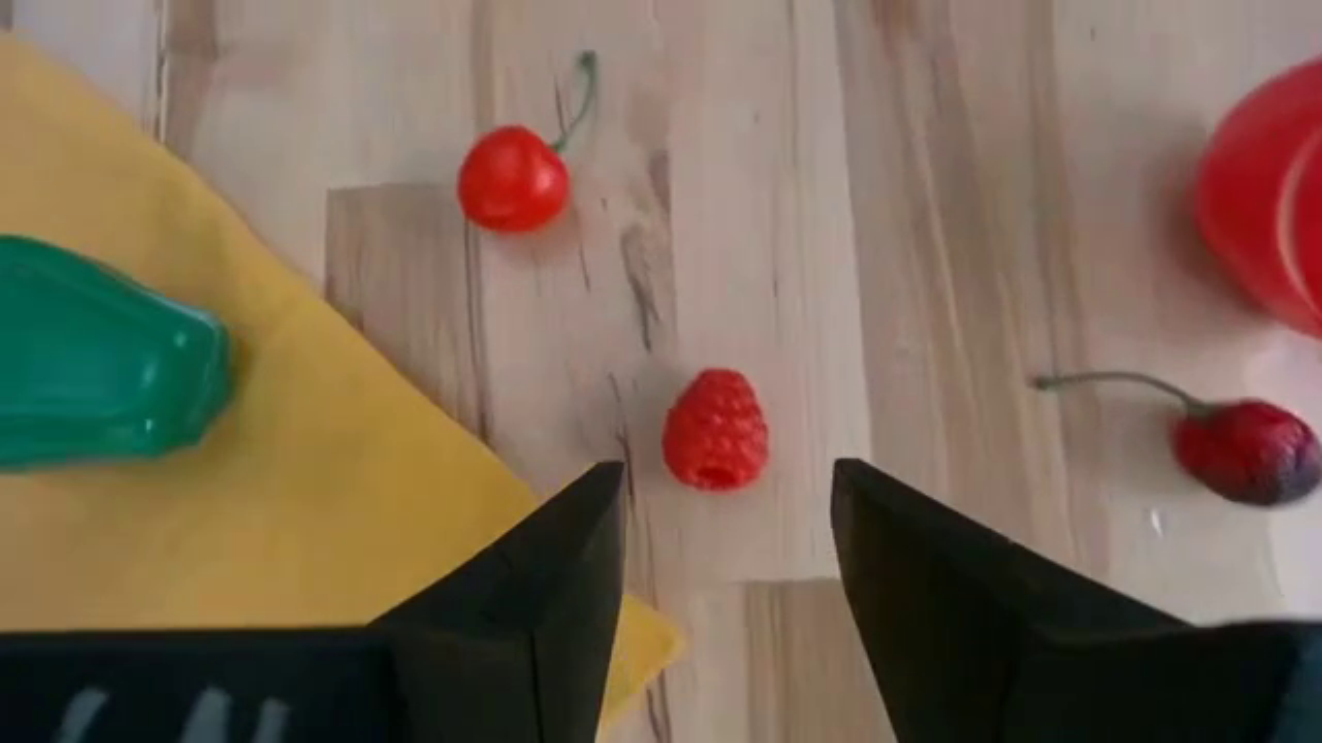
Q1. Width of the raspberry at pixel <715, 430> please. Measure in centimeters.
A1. 2.2 centimeters

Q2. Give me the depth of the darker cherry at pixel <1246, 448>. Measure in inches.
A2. 5.4 inches

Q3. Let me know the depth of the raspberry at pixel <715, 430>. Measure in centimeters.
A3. 13.9 centimeters

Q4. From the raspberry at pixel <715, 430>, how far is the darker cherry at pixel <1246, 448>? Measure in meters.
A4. 0.110 meters

